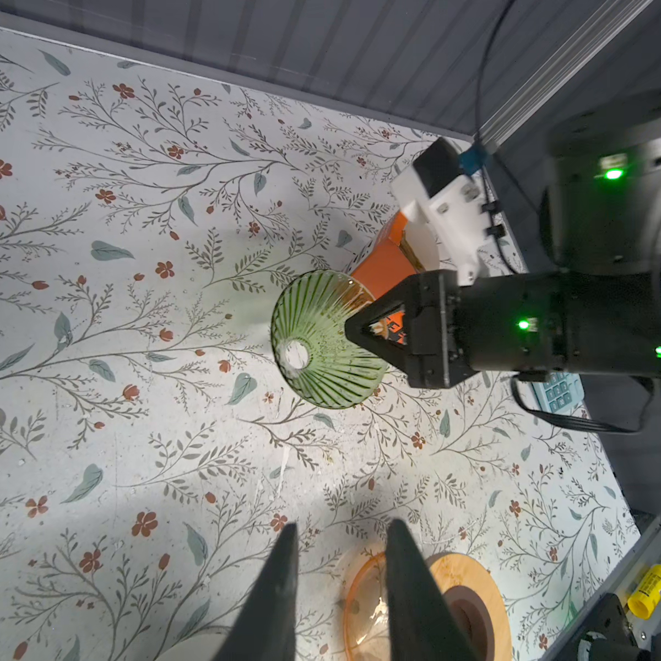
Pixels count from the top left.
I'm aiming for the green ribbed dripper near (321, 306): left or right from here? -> left
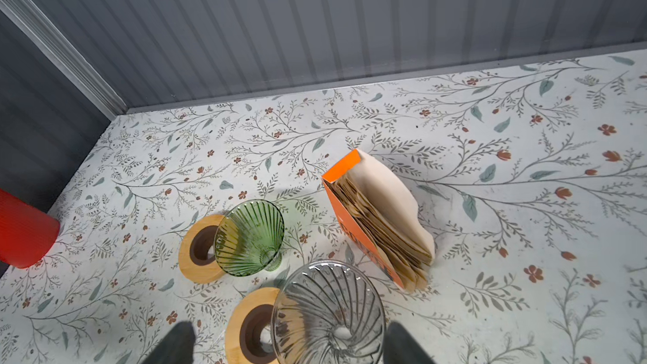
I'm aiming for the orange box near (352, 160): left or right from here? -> right
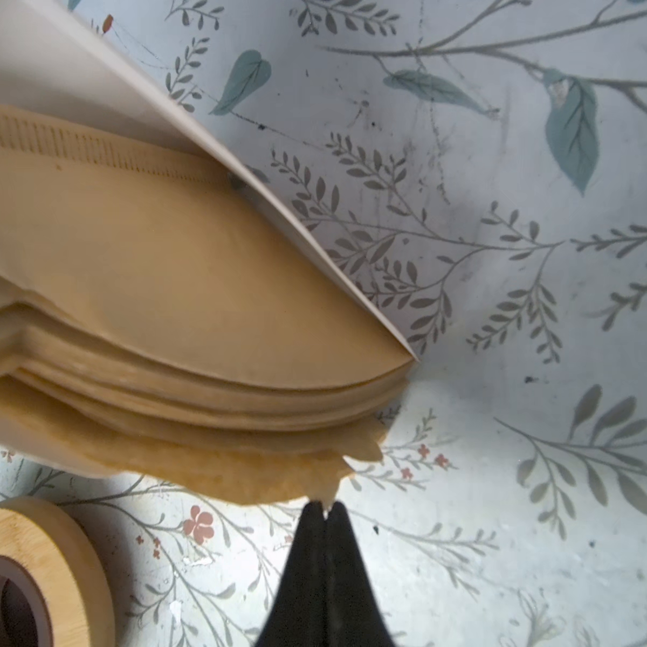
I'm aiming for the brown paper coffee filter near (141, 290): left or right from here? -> left
